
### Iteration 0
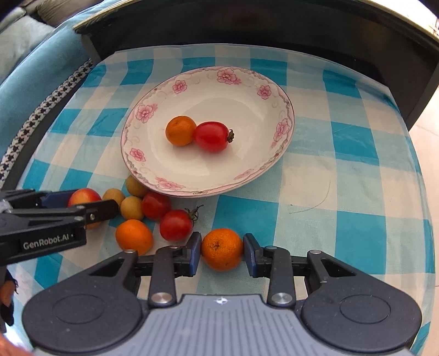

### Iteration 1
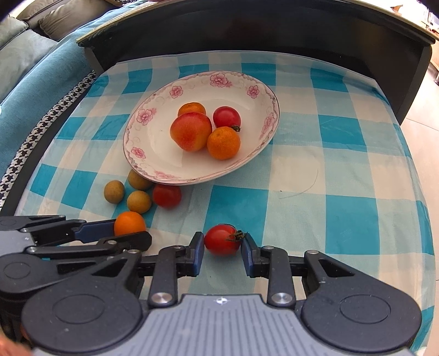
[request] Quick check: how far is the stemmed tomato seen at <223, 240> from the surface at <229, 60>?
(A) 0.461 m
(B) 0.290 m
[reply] B
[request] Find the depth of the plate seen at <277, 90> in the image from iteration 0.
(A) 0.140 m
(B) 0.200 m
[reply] B
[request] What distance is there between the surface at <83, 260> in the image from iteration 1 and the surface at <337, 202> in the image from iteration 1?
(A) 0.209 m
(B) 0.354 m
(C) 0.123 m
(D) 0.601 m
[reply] A
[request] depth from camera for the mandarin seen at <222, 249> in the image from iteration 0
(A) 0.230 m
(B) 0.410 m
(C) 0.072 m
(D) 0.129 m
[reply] D
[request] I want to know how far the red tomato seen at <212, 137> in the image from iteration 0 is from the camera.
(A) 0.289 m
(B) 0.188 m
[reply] B
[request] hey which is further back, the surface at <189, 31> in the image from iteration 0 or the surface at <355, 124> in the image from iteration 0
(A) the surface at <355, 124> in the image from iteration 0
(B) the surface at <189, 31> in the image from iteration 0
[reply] B
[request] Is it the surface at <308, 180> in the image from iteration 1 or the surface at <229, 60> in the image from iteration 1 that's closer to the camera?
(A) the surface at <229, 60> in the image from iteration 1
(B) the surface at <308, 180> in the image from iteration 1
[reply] B
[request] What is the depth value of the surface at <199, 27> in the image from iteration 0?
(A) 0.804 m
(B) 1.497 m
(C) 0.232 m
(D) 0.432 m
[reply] C
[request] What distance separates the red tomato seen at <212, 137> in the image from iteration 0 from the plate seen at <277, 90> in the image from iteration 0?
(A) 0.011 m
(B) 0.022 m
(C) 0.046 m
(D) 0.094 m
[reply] D
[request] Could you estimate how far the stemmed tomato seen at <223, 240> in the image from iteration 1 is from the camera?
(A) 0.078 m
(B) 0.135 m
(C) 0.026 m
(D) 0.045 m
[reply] B
